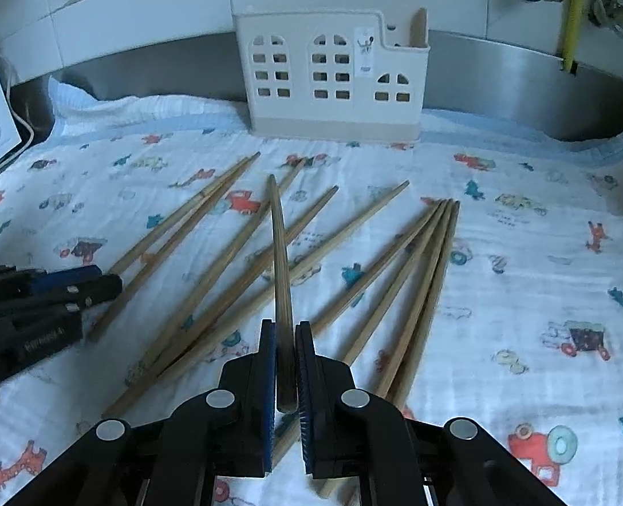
- The spot at (192, 154): less than 500 millimetres from camera? Format: JSON
- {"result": true}
- depth of the spot at (95, 179)
(Unit: mm) Format: JSON
- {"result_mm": 334}
- Estimate how far from the lens the spot at (312, 422) is. (Unit: mm) Format: JSON
- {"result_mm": 78}
- Which sits closer to the camera, the spot at (361, 190) or the spot at (334, 304), in this frame? Format: JSON
- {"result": "spot at (334, 304)"}
- Out of the spot at (403, 259) and the spot at (248, 122), which is closer in? Format: JSON
- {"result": "spot at (403, 259)"}
